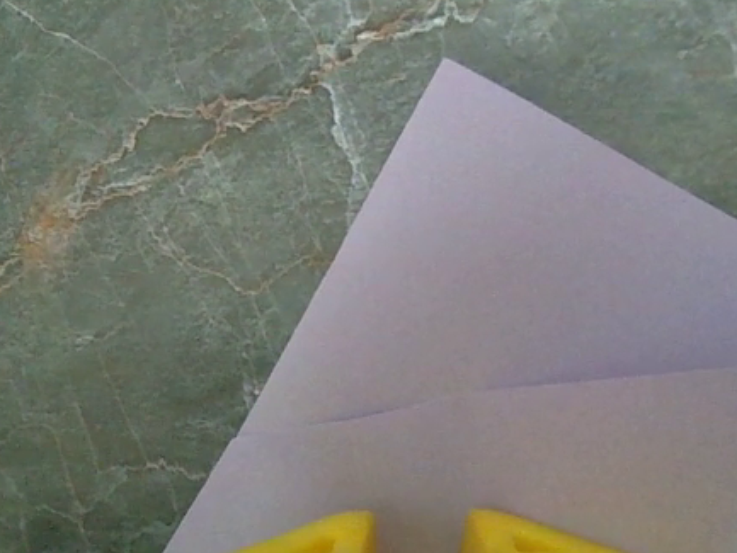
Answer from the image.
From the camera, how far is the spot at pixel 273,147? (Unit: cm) about 10.5 centimeters
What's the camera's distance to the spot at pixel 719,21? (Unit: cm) about 7.9 centimeters
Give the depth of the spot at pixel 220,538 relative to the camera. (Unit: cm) about 10.8 centimeters
